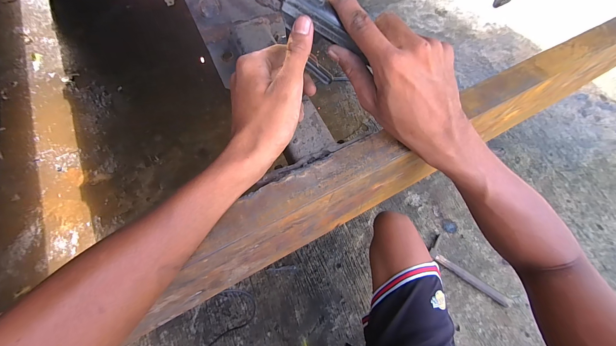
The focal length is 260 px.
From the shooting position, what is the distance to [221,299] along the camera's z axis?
84.7 centimetres

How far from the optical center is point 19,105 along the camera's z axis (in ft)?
3.955

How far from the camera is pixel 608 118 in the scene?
1214 millimetres

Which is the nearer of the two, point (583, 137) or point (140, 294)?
point (140, 294)

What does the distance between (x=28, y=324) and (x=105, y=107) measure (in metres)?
1.343

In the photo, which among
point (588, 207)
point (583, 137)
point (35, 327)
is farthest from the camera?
point (583, 137)

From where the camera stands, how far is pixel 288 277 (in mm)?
879

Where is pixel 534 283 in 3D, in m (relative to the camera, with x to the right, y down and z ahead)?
(0.264, 0.129, 0.306)

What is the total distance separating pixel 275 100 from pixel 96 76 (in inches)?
59.36

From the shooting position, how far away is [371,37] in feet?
0.701

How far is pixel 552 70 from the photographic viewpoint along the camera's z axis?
0.321 m

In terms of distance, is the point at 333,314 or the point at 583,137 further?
the point at 583,137

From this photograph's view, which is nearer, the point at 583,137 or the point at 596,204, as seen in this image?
the point at 596,204

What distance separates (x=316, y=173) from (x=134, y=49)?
1472 millimetres

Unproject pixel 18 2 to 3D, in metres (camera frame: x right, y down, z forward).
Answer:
(-1.733, -1.018, 1.574)

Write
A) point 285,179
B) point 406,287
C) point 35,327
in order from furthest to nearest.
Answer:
1. point 406,287
2. point 285,179
3. point 35,327

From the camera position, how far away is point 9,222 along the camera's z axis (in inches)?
37.65

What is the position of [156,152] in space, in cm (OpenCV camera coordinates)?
(-61.9, -8.4, 107.7)

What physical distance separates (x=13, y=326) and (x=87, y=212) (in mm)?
1063

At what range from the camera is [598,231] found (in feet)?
3.207

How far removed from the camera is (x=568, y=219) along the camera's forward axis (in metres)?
1.002

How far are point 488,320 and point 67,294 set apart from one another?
108.0 cm

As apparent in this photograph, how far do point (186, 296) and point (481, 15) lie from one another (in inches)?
79.01
